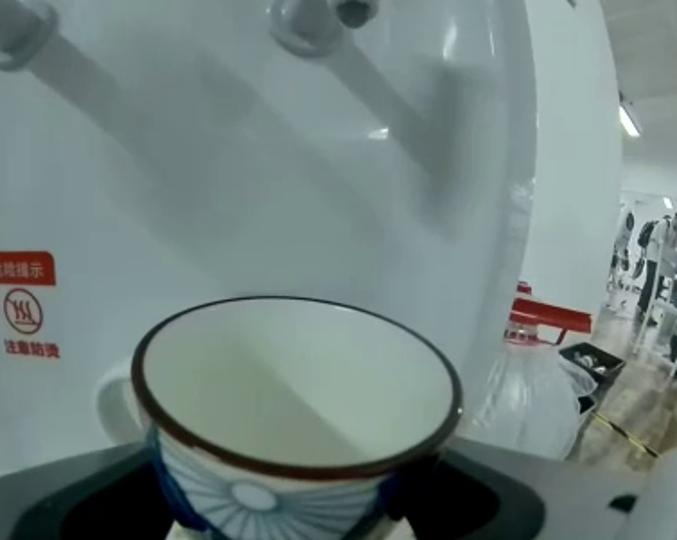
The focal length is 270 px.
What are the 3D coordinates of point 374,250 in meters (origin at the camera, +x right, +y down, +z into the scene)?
(0.015, -0.008, 0.115)

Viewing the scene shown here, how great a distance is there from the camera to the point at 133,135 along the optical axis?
7.1cm

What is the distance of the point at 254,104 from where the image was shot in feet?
0.280

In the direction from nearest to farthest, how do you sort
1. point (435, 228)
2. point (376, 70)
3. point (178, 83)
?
point (178, 83) < point (376, 70) < point (435, 228)

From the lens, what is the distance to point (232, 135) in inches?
3.35

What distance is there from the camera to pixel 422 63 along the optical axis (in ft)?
0.335

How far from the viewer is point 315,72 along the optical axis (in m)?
0.090

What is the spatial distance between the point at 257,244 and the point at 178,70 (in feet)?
0.223

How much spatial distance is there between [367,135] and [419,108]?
28 millimetres

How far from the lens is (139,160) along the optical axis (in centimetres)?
7.4

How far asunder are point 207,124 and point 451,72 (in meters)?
0.103

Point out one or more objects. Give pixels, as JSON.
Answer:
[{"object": "cup", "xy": [295, 415]}]

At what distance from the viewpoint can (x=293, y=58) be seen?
0.085 m

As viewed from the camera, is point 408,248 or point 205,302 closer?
point 205,302

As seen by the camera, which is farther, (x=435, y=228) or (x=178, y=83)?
(x=435, y=228)

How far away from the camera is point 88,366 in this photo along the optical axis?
7.5 cm

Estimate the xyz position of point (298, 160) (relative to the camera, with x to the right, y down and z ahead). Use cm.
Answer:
(-1.3, -4.0, 9.6)

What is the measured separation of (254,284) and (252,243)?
0.016 metres
